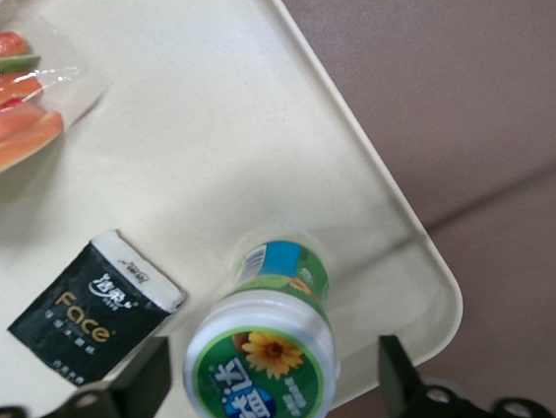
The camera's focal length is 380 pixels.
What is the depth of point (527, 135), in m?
0.18
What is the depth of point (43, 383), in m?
0.23
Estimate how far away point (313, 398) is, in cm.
13.2
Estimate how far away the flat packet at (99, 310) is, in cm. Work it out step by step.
Physical size ≈ 7.5 cm
Opposite edges: (47, 366), (147, 261)
Size in the image = √((147 − 47)² + (366 − 261)²) = 145 px
Depth = focal length × physical size / size in the image = 380 × 7.5 / 145 = 19.7 cm
